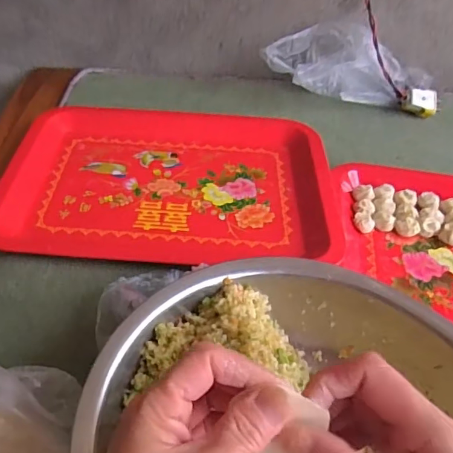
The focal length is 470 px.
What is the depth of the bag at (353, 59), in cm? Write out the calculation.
Edge pixels: (272, 70), (423, 70)
Physical size ≈ 22.4 cm
Size in pixels = 423 − 272 = 151 px
Distance from the camera = focal length × physical size ÷ size in pixels = 470 × 22.4 ÷ 151 = 69.7 cm
